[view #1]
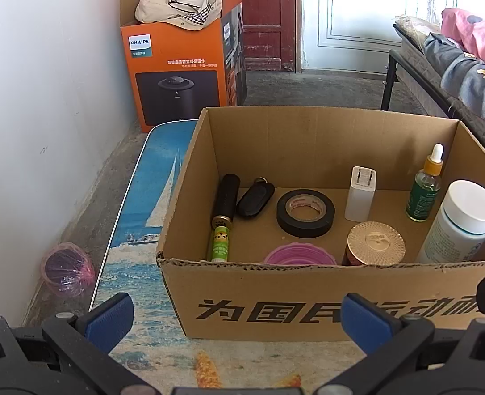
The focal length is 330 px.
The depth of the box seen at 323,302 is 22.0 cm.
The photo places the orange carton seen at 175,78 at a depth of 132.0 cm.
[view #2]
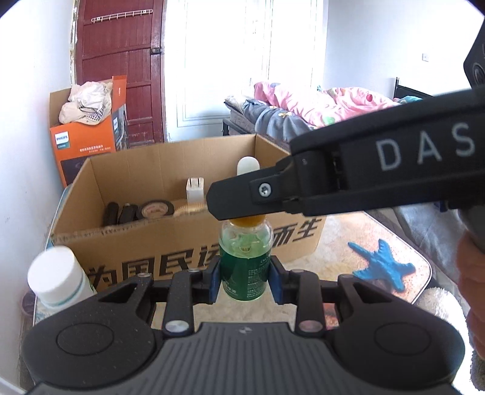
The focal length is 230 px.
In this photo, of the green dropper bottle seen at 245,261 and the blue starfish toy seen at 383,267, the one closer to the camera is the green dropper bottle.
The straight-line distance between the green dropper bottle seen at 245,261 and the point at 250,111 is 101.6 cm.
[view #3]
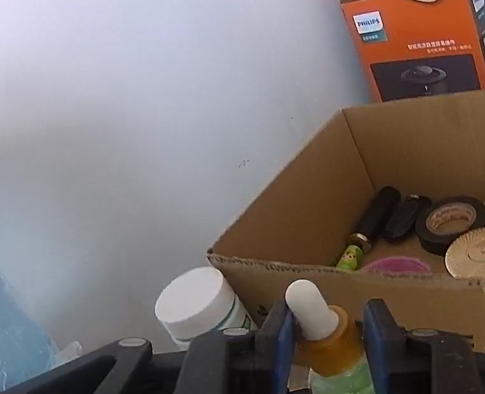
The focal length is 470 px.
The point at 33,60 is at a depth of 87.0 cm.
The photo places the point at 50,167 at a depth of 90.2 cm.
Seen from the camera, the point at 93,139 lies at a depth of 97.2 cm.
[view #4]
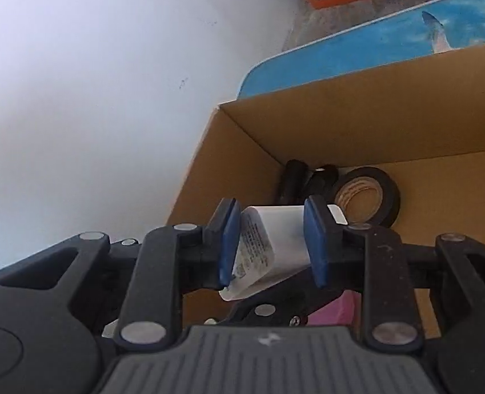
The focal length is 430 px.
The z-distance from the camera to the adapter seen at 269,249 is 14.1 cm.
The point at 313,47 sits 54.8 cm from the camera.
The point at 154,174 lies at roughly 109.1 cm from the camera.
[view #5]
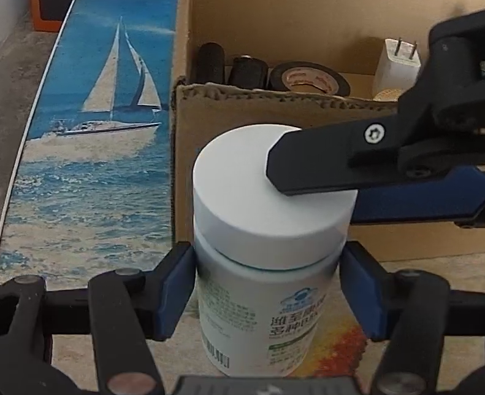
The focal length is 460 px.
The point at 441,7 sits 36.0 cm from the camera.
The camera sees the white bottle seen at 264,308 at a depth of 12.7 cm.
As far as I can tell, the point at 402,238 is 24.3 cm from the camera.
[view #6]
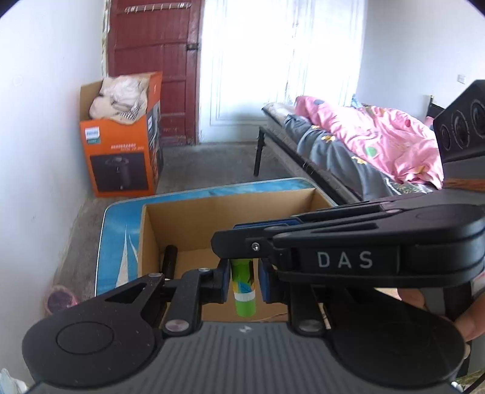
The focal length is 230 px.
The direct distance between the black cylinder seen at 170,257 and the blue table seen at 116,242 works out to 14.0 cm.
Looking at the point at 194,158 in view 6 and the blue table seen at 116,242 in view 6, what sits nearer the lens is the blue table seen at 116,242 in view 6.
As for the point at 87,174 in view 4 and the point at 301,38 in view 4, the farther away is the point at 301,38 in view 4.
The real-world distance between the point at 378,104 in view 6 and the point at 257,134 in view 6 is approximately 174.3 cm.
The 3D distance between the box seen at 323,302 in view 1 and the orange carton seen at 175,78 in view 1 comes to 128.5 cm.
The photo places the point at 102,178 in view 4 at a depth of 99.4 cm.
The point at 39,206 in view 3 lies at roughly 88.3 cm from the camera.
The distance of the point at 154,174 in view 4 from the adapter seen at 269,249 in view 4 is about 98.2 cm.
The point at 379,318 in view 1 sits 10.1 cm from the camera.
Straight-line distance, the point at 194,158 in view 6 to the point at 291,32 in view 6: 153.5 cm.
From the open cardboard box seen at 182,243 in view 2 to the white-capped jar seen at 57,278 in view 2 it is 12.1 cm.
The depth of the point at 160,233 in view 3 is 107.8 cm.
